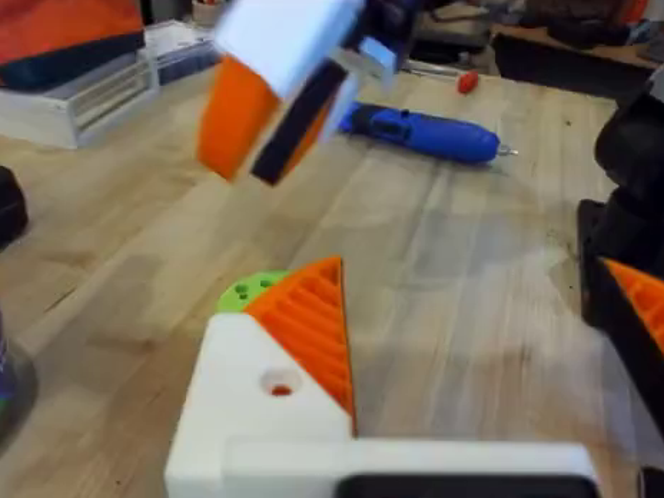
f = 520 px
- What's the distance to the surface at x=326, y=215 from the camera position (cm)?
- 51.3 centimeters.
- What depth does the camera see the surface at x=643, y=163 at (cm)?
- 36.8 centimeters.
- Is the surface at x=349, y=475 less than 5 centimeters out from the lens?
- No.
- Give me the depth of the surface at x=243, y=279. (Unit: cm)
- 39.7 centimeters.
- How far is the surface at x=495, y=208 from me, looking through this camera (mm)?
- 548 millimeters.
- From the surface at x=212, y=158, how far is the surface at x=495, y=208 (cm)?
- 38.4 centimeters.
